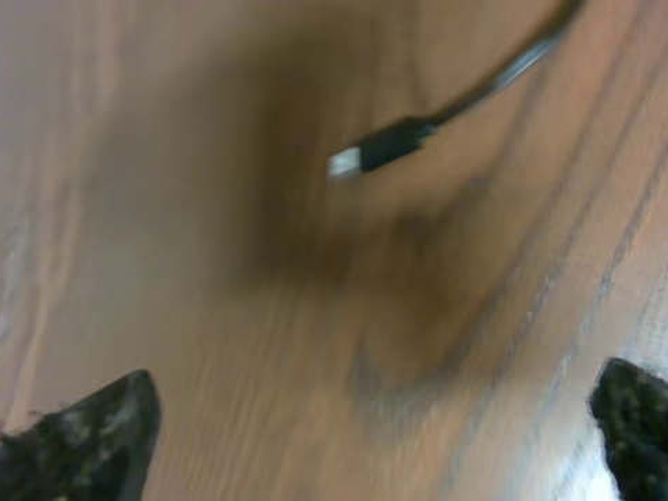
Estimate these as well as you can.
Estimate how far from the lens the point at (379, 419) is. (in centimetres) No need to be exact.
19
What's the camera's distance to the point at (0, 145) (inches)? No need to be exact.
12
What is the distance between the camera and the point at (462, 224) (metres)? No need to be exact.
0.18
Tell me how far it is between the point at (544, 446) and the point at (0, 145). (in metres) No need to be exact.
0.35
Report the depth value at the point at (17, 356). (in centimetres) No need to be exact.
29
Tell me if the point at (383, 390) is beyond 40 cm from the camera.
No
